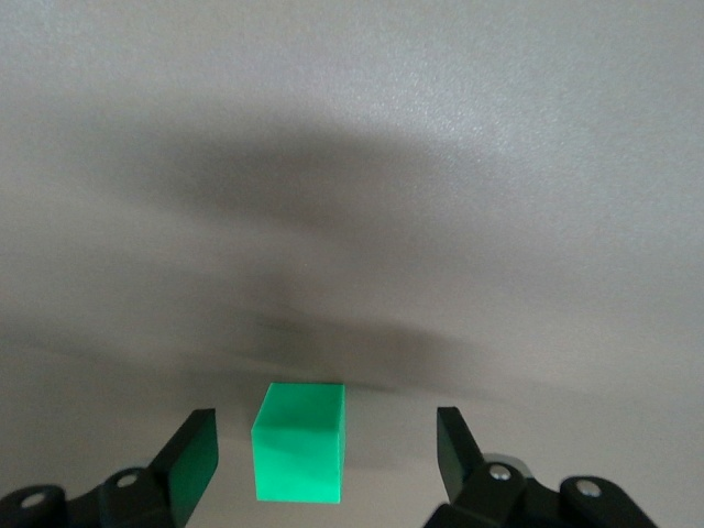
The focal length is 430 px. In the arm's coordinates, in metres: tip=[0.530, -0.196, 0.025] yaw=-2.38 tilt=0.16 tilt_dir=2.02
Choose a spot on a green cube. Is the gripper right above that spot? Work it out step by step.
Green cube: at (298, 441)
Spot straight below the gripper: (328, 407)
Offset right in the picture ≈ -0.011 m
Offset up in the picture ≈ -0.009 m
Picture right, in the arm's axes = (cos(yaw), sin(yaw)) = (cos(-2.38), sin(-2.38)) = (-0.724, -0.690)
Picture up, in the arm's axes = (-sin(yaw), cos(yaw)) = (0.690, -0.724)
Move = offset right · picture right + offset up · picture up = -0.011 · (-0.724, -0.690) + (-0.009) · (0.690, -0.724) = (0.002, 0.014) m
Goal = tip + move = (0.530, -0.196) + (0.002, 0.014) = (0.532, -0.182) m
Length of the move = √(0.002² + 0.014²) = 0.014 m
Lined up (within 0.02 m)? 0.014 < 0.02, so yes
